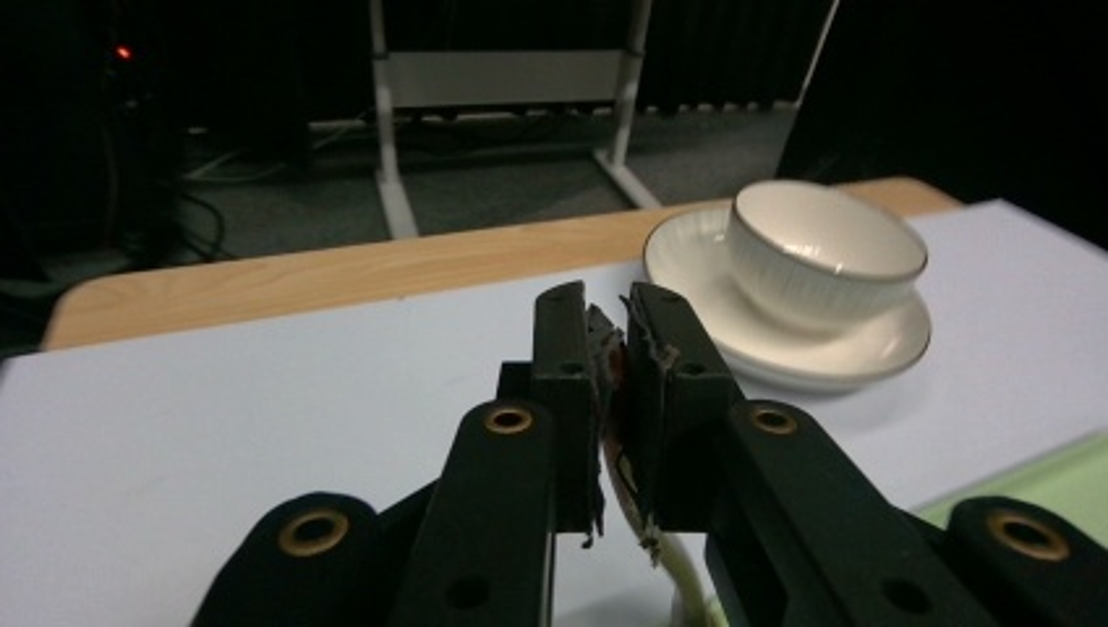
### How far should the jaws open to grab the white bowl at <821, 241>? (Unit: millimeters)
107 millimetres

